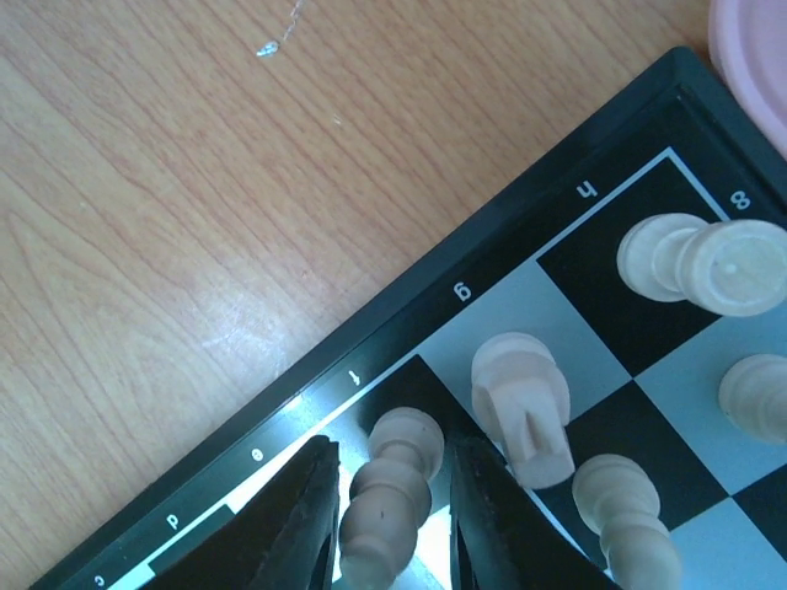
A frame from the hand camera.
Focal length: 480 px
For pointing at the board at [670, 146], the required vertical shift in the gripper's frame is up.
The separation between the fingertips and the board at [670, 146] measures 3.2 inches.
